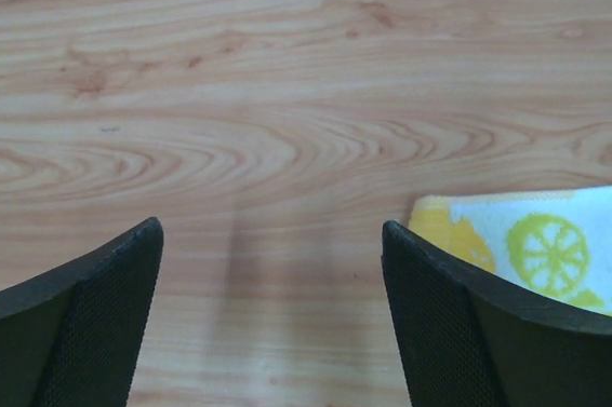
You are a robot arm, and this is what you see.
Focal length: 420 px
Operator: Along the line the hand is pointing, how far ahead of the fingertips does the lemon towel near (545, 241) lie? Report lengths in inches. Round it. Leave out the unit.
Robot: 1
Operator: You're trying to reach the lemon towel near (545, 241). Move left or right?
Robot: right
